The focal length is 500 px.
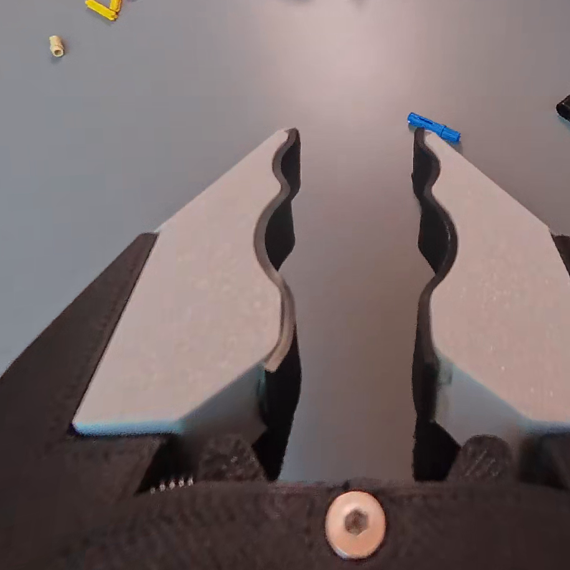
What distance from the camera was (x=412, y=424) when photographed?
6.51 inches

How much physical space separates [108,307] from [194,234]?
0.020 metres

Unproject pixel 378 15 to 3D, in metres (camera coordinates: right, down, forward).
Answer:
(0.048, -0.139, 0.232)

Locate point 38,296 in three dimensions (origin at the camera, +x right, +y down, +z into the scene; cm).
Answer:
(-9.1, 0.0, 21.2)

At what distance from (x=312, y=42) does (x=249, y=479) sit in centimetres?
22.4

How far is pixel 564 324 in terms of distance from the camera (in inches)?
2.91

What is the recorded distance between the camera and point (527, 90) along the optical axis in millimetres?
199

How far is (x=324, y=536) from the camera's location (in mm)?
56

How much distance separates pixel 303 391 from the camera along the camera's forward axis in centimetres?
17.7

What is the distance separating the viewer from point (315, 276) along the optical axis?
19.0 cm

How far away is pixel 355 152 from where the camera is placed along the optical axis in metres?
0.206

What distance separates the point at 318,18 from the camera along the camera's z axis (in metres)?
0.240

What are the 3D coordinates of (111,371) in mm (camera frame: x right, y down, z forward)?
(-23, 10, 78)

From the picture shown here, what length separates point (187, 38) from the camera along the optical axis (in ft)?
0.829
